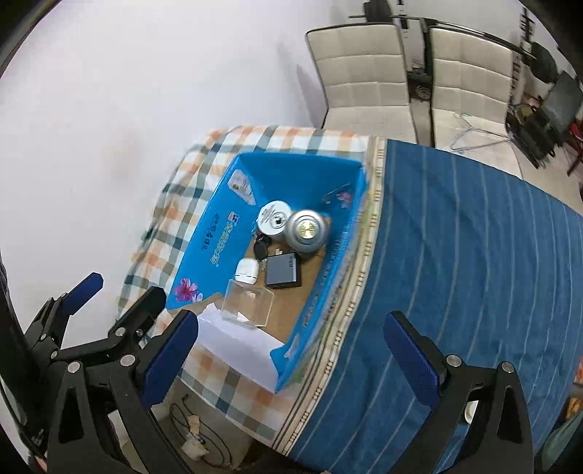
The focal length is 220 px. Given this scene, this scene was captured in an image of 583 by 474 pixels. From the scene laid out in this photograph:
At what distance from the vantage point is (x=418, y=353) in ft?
0.229

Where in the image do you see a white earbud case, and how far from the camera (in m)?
[247,271], 0.402 m

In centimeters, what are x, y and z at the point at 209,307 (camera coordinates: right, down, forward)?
(-14.8, 11.2, 39.5)

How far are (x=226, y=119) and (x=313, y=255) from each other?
57.4 centimetres

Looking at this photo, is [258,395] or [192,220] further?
[192,220]

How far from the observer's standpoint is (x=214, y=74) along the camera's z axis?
53.1 cm

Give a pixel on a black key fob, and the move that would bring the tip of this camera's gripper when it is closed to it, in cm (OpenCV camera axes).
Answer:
(261, 250), offset (-5.2, -3.2, 29.1)

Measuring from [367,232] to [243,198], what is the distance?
0.778 feet

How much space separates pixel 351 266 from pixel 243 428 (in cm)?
37.2

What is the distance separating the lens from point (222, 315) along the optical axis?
38.7 centimetres

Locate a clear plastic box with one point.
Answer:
(248, 302)

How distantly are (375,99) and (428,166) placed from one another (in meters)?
0.672

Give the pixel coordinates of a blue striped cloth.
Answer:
[456, 255]

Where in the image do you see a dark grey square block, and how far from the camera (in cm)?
(283,271), 36.8 cm

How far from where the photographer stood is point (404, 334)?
3.23 inches

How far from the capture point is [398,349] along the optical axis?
0.086 m

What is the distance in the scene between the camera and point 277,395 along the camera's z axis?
0.330 meters

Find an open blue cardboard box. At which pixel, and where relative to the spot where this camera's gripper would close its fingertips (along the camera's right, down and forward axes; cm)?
(215, 241), offset (-13.4, -4.9, 26.7)

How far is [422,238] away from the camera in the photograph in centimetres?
32.3

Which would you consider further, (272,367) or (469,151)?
(469,151)

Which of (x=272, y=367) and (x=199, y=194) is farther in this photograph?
(x=199, y=194)

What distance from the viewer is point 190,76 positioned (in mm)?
466

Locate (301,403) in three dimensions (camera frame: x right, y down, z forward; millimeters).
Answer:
(22, 259, 311)
